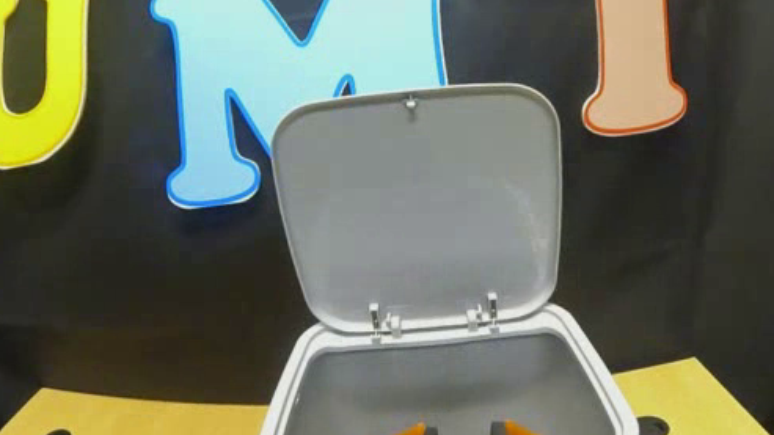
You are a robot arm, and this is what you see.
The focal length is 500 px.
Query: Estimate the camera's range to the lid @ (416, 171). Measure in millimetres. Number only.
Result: 322
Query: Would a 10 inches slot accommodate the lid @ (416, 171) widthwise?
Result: Yes.
